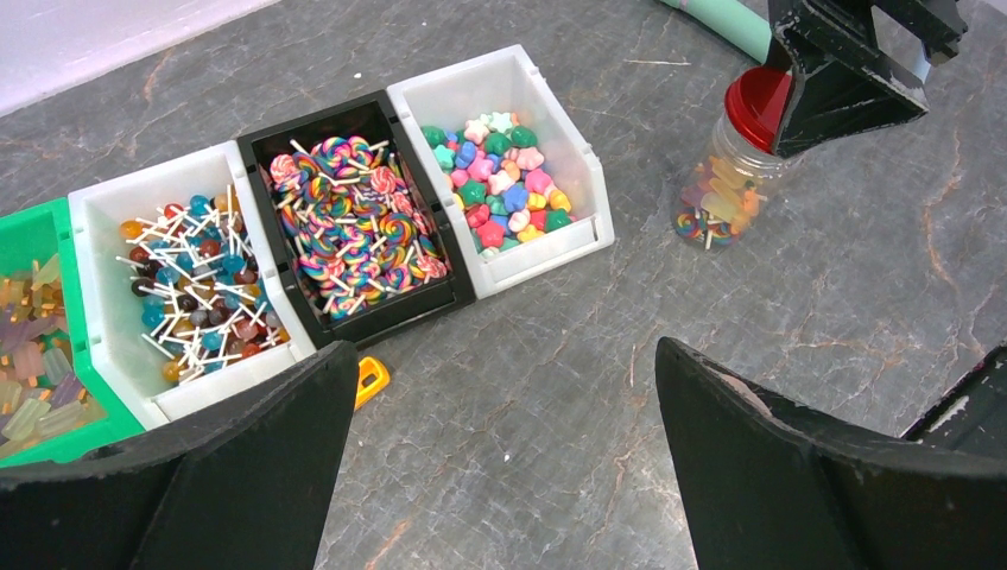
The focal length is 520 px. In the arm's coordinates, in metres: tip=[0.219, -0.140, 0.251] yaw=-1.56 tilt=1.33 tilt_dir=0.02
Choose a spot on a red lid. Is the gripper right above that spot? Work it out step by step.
Red lid: pixel (760, 89)
Spot straight below the gripper: (512, 459)
Error right in the picture ≈ 0.161 m
Error up in the picture ≈ 0.206 m
Picture right, in the arm's axes = (cos(yaw), sin(yaw)) = (cos(-1.56), sin(-1.56)) = (0.011, -1.000)
Picture up, in the arm's axes = (-sin(yaw), cos(yaw)) = (1.000, 0.011)
Move = error right × picture right + error up × picture up = 0.161 × (0.011, -1.000) + 0.206 × (1.000, 0.011) = (0.208, -0.159) m
Target = tip + move = (0.219, -0.140) + (0.208, -0.159) = (0.427, -0.299) m
Length of the move = √(0.208² + (-0.159)²) = 0.262 m
Lined up (within 0.02 m)? 0.262 ≥ 0.02, so no
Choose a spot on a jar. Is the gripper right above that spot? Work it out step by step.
Jar: pixel (735, 177)
Spot straight below the gripper: (512, 459)
Error right in the picture ≈ 0.162 m
Error up in the picture ≈ 0.180 m
Picture right, in the arm's axes = (cos(yaw), sin(yaw)) = (cos(-1.56), sin(-1.56)) = (0.011, -1.000)
Picture up, in the arm's axes = (-sin(yaw), cos(yaw)) = (1.000, 0.011)
Move = error right × picture right + error up × picture up = 0.162 × (0.011, -1.000) + 0.180 × (1.000, 0.011) = (0.182, -0.160) m
Target = tip + move = (0.219, -0.140) + (0.182, -0.160) = (0.401, -0.300) m
Length of the move = √(0.182² + (-0.160)²) = 0.242 m
Lined up (within 0.02 m)? 0.242 ≥ 0.02, so no
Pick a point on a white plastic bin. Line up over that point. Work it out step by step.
White plastic bin: pixel (491, 83)
Spot straight below the gripper: (512, 459)
Error right in the picture ≈ -0.016 m
Error up in the picture ≈ 0.299 m
Picture right, in the arm's axes = (cos(yaw), sin(yaw)) = (cos(-1.56), sin(-1.56)) = (0.011, -1.000)
Picture up, in the arm's axes = (-sin(yaw), cos(yaw)) = (1.000, 0.011)
Move = error right × picture right + error up × picture up = -0.016 × (0.011, -1.000) + 0.299 × (1.000, 0.011) = (0.299, 0.019) m
Target = tip + move = (0.219, -0.140) + (0.299, 0.019) = (0.518, -0.121) m
Length of the move = √(0.299² + 0.019²) = 0.300 m
Lined up to begin with (within 0.02 m)? 0.300 ≥ 0.02, so no
